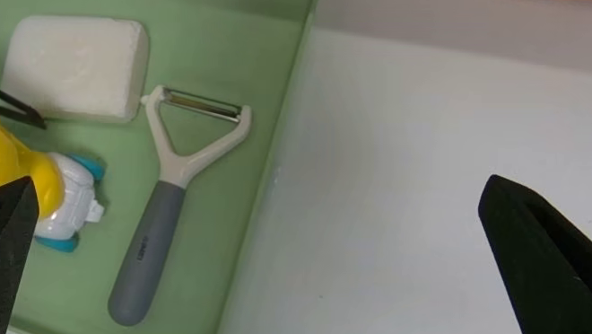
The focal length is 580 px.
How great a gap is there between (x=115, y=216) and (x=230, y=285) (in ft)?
0.274

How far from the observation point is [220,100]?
0.354 meters

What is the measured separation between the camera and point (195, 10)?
0.369 meters

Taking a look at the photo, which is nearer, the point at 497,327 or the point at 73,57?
the point at 497,327

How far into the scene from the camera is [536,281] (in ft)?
0.316

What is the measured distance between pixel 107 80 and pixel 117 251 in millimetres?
102

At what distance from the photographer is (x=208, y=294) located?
328mm

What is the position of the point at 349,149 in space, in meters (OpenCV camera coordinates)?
(0.029, -0.009, 0.342)

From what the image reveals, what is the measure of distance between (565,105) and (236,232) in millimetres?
189

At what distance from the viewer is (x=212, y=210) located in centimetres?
33.9

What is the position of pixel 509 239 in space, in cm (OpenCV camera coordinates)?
(3.6, 1.3, 10.5)

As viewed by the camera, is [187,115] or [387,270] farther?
[187,115]

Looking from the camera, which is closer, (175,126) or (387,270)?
(387,270)

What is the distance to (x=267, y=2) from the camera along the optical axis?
0.365 metres

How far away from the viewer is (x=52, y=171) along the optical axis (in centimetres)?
30.3

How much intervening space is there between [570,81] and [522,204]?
10.38 inches

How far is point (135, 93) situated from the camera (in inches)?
13.74

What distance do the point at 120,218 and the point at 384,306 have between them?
6.37 inches

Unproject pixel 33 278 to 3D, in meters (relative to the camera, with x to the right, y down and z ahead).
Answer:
(-0.163, 0.069, 0.339)

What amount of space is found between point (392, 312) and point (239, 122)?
0.136 m

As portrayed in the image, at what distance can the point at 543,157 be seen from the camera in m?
0.332
